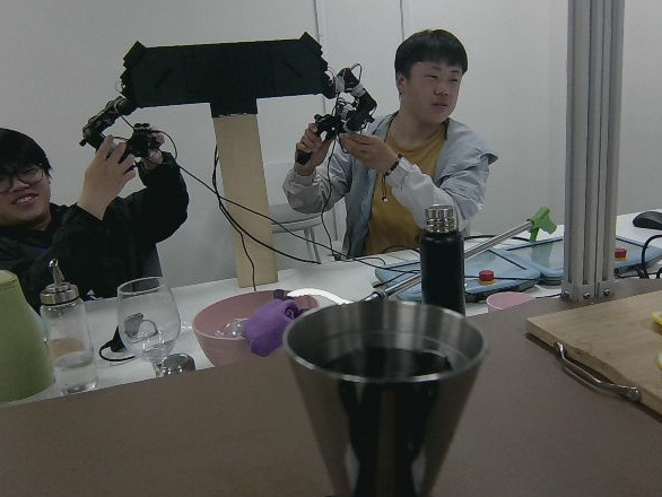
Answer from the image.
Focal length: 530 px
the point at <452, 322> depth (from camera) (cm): 27.4
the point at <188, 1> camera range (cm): 225.7
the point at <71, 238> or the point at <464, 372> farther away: point at <71, 238>
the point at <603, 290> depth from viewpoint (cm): 71.4
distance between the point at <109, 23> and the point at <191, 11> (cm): 34.1
